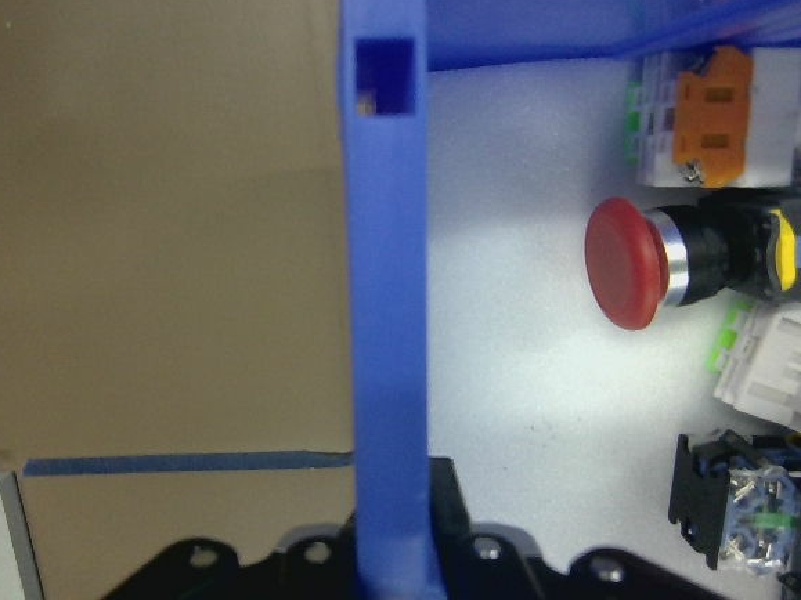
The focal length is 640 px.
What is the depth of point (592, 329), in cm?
27.8
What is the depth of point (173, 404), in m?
0.33
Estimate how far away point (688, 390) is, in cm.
27.8
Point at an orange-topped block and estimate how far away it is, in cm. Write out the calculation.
Position in the image: (713, 116)
Edge pixels: (715, 47), (715, 187)
Apparent span = 187 - 47 = 140 px
True span: about 4.8 cm
Depth = focal length * true span / apparent span = 640 * 4.8 / 140 = 21.9 cm
